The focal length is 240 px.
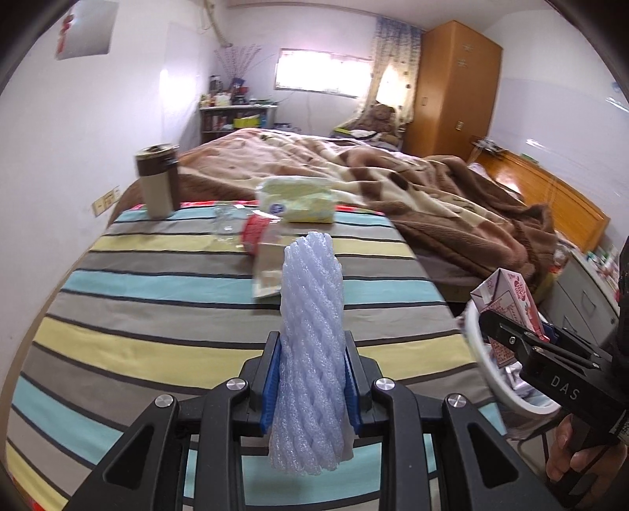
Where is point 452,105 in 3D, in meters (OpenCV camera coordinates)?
(1.172, -1.426, 1.387)

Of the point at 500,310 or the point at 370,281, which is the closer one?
the point at 500,310

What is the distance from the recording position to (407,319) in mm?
274

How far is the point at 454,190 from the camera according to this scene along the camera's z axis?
944 mm

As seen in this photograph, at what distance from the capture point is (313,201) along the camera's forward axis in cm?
40.1

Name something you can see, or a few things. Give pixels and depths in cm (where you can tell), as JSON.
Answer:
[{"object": "wooden wardrobe", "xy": [451, 86]}, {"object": "striped tablecloth", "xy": [157, 298], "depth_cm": 24.6}, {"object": "pale blue foam net sleeve", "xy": [312, 337]}]

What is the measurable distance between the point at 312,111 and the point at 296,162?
1867 mm

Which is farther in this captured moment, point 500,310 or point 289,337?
point 500,310

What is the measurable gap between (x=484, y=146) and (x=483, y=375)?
6.482ft

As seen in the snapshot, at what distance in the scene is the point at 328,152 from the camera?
1054mm

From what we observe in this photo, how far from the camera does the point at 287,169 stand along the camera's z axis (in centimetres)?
78.0

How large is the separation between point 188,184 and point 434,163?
3.602 feet

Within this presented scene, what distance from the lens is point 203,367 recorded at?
196mm

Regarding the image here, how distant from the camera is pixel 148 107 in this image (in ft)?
3.469

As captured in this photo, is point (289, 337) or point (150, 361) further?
point (150, 361)

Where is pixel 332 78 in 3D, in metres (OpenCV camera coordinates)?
(0.217, -2.116, 1.956)

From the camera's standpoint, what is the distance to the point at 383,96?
6.437ft

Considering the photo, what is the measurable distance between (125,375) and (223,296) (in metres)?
0.145
